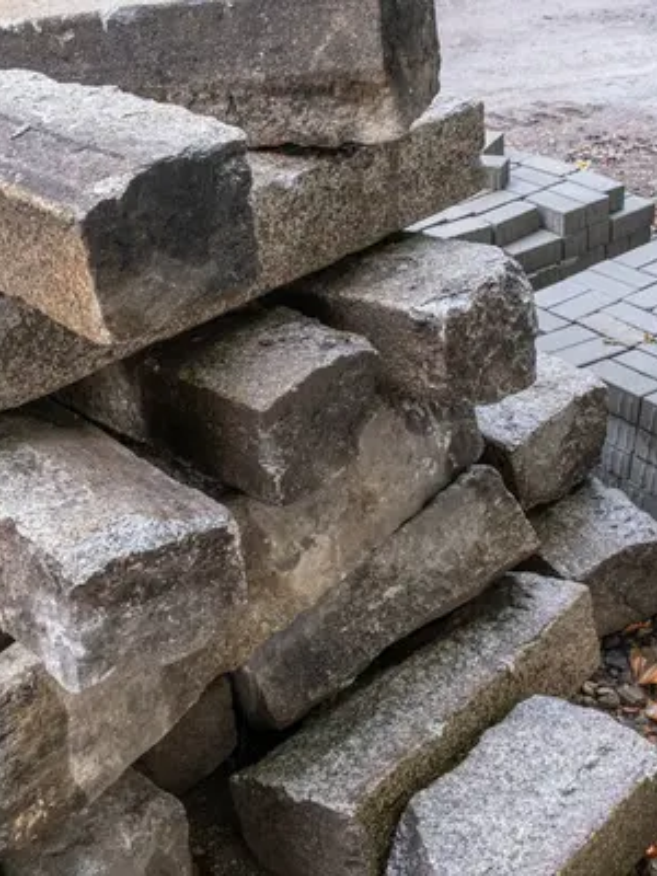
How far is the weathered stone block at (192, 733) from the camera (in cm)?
320.3
